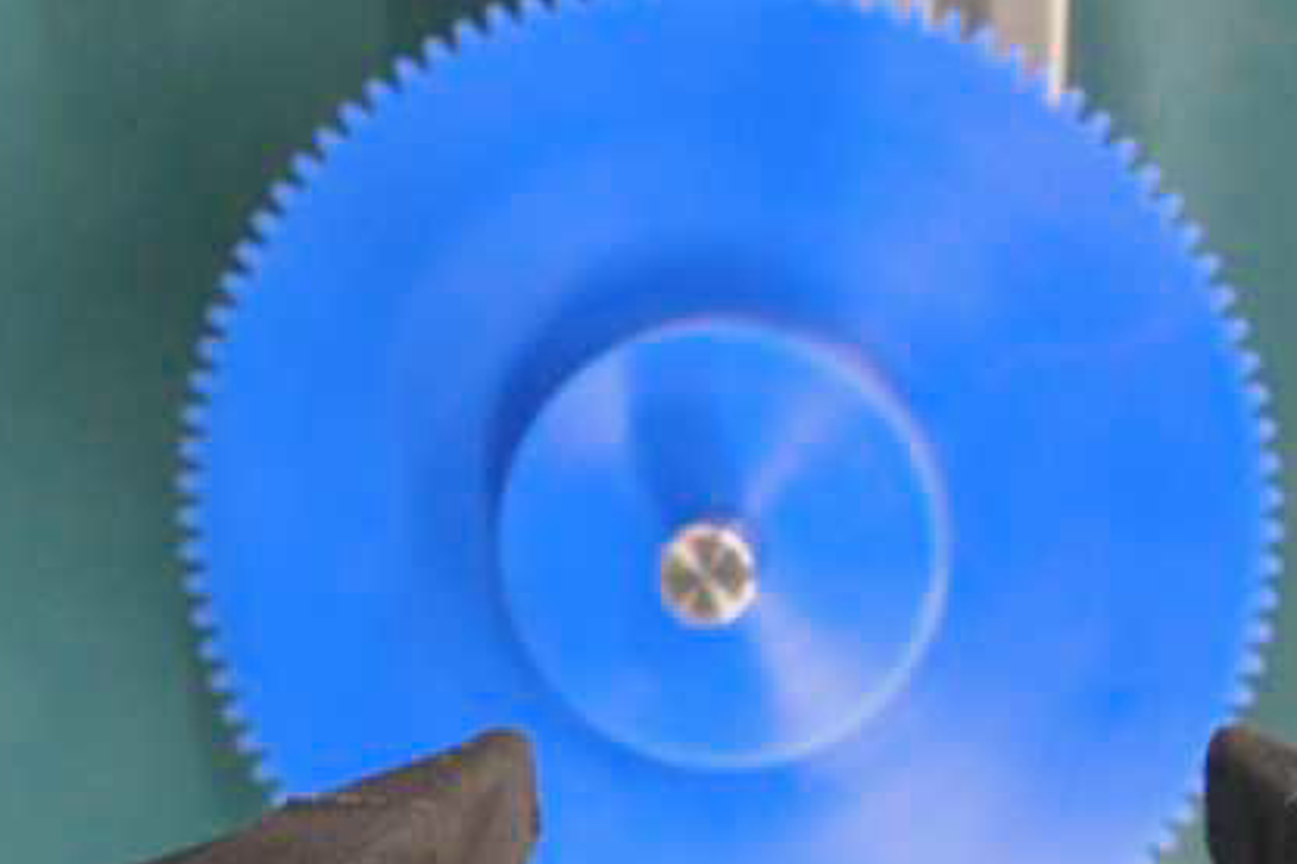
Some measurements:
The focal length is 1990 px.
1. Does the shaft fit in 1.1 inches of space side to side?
yep
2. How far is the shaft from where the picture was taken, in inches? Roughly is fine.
10 inches
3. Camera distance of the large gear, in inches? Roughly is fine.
11 inches
